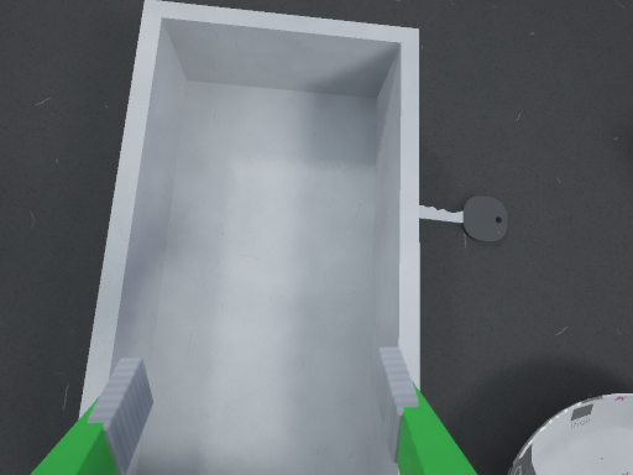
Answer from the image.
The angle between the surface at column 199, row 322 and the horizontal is 0°.
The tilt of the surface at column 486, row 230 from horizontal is 0°.
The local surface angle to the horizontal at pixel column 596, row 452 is 0°.
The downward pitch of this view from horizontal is 78°.
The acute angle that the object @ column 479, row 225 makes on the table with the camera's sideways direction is 5°.
